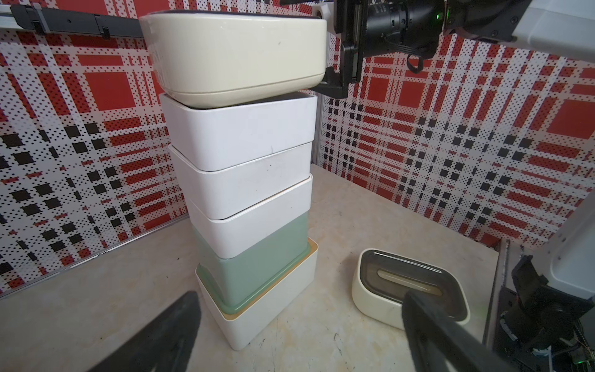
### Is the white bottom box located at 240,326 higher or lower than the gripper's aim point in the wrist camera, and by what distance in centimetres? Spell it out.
down twenty-five centimetres

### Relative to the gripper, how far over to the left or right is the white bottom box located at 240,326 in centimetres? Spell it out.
left nine centimetres

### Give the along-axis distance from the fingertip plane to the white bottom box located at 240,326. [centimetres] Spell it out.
fourteen centimetres

